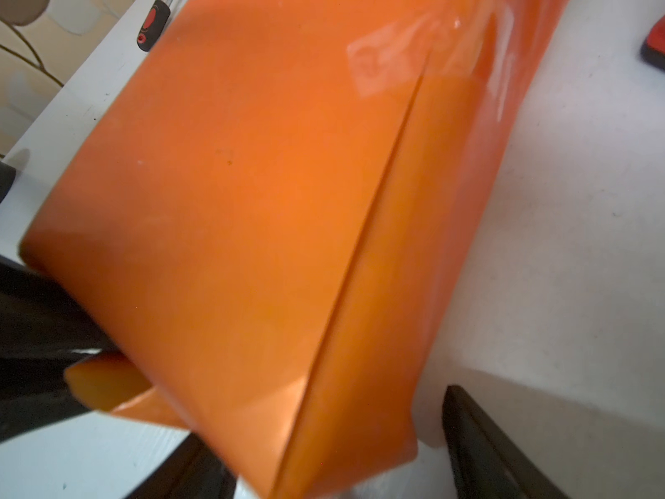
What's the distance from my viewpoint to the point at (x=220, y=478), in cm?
8.2 cm
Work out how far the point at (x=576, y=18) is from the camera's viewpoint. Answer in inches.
5.0 in
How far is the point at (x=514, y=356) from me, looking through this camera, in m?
0.094 m
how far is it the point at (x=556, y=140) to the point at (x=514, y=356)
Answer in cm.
8.6 cm
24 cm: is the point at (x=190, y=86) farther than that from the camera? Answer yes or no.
no
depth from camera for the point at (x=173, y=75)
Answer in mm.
106 mm
